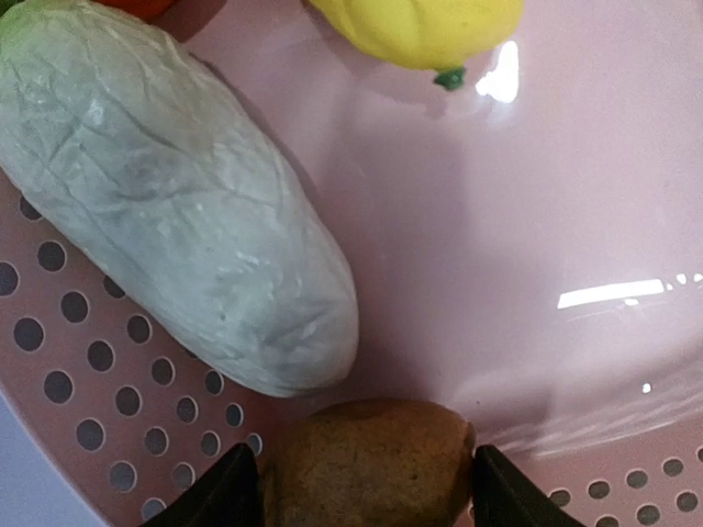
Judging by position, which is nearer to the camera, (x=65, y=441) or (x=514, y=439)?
(x=65, y=441)

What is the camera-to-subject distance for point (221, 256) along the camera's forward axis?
0.232 feet

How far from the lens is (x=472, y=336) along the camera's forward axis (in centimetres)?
10.7

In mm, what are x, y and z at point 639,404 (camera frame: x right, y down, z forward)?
(98, 46, 99)

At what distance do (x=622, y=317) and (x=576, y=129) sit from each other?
0.188ft

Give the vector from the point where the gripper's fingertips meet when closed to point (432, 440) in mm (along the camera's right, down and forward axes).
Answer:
(16, -13, -10)

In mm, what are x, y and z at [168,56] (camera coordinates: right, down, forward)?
(-40, -45, 60)

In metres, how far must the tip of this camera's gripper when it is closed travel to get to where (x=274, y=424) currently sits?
0.06

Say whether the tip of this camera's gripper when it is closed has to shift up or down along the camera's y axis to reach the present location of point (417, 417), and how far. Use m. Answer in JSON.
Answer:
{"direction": "up", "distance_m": 0.017}

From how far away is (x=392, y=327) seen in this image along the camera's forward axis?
0.371 ft

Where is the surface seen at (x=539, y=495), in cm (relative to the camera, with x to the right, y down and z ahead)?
(3.9, 4.8, 6.3)

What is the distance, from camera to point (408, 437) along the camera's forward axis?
81mm

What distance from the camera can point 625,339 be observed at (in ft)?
0.31

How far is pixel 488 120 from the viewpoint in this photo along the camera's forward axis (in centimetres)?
8.6

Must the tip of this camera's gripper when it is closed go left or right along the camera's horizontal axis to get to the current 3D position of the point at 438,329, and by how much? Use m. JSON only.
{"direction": "right", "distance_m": 0.023}

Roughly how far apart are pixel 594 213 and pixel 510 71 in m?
0.04

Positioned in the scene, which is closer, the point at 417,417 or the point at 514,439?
the point at 417,417

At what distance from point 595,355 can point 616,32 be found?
0.311 feet

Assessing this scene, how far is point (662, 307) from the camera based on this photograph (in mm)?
87

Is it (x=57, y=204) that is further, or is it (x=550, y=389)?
(x=550, y=389)

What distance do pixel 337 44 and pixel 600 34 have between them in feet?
0.23

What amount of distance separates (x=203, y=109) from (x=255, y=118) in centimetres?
3.9

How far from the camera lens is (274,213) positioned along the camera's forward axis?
0.07 meters

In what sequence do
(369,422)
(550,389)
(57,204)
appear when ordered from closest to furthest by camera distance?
(57,204)
(369,422)
(550,389)

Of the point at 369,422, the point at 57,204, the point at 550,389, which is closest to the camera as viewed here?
the point at 57,204

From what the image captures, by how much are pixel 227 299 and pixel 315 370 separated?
0.03 metres

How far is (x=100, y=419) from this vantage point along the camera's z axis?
0.08m
